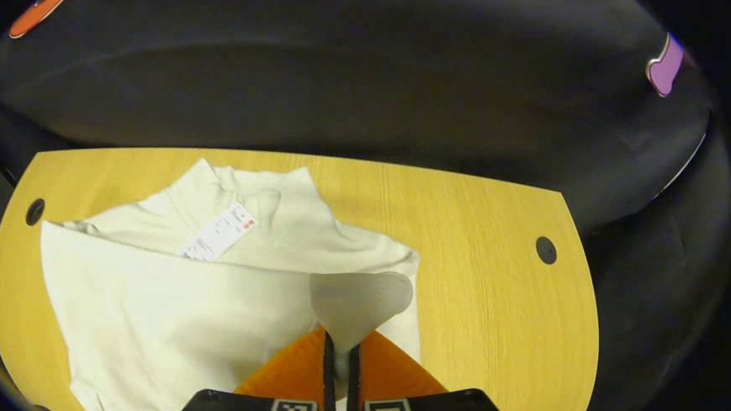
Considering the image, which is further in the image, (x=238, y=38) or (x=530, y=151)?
(x=530, y=151)

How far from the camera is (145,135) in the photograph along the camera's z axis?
257 mm

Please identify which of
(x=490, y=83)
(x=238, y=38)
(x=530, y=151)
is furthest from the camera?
(x=530, y=151)

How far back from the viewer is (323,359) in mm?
101

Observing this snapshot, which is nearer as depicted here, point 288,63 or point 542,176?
point 288,63

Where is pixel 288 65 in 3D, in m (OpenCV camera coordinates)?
(-0.071, -0.154, 0.219)

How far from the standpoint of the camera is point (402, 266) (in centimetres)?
27.1

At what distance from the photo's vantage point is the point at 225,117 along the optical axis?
0.861 ft

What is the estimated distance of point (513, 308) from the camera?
0.298 m

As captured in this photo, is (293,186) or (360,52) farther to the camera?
(293,186)

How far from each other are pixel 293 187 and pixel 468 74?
235 mm

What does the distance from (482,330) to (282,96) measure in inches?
14.84

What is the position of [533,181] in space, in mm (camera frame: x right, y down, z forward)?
(299, -53, 410)

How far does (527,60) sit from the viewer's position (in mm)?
204

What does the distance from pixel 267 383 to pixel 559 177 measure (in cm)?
51.7

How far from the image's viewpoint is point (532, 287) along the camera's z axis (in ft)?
1.063

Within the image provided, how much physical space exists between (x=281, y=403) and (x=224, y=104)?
0.987 feet

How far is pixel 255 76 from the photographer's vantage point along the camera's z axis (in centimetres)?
22.4

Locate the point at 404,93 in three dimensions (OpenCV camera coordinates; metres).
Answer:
(0.042, -0.133, 0.258)

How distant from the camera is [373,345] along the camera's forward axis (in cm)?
11.8

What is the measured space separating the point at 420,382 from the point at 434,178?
32.4 cm

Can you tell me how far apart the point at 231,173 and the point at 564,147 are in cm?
47.1

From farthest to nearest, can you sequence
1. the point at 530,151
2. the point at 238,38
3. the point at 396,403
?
the point at 530,151 → the point at 238,38 → the point at 396,403
